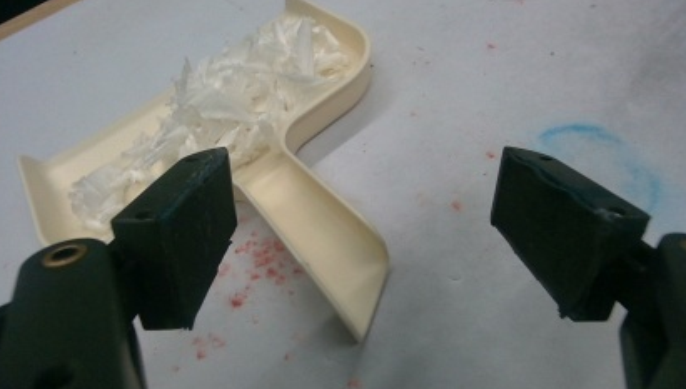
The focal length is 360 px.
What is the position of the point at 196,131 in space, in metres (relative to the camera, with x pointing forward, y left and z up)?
(0.164, 0.066, 0.029)

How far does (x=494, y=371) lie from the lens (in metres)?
0.112

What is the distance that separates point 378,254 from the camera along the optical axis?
14.0 cm

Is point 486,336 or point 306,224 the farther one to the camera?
point 306,224

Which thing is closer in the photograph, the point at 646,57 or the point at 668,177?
the point at 668,177

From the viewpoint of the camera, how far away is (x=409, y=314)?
12.6cm

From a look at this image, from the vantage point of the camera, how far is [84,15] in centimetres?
29.9

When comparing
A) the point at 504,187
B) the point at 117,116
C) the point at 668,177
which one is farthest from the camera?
the point at 117,116

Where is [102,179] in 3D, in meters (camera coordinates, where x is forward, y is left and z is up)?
(0.167, 0.111, 0.007)

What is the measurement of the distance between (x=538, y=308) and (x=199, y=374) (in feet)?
0.390

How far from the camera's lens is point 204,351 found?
0.132 meters

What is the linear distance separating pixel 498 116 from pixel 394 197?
0.207ft

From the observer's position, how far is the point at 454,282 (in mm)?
129

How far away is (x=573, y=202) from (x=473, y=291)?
0.200 ft

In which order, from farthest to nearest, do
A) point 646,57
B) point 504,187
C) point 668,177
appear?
point 646,57 > point 668,177 > point 504,187

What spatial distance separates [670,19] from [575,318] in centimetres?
18.7

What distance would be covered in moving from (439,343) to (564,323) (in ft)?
0.133

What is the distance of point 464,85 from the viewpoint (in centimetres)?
17.8

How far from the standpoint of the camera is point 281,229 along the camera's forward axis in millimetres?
153

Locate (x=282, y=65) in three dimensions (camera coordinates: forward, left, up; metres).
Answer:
(0.178, 0.030, 0.063)

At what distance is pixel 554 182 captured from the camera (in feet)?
0.264

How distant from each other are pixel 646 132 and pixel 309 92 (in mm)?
144

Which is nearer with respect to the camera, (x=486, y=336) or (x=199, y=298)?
(x=199, y=298)
